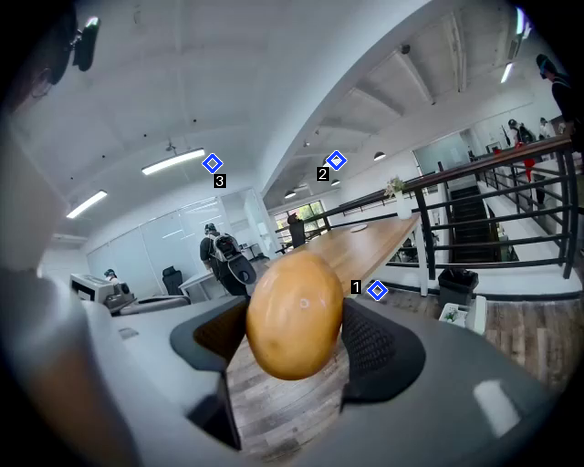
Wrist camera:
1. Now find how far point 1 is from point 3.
14.8 ft
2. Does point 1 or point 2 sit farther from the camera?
Point 2
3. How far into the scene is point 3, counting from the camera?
10.7 ft
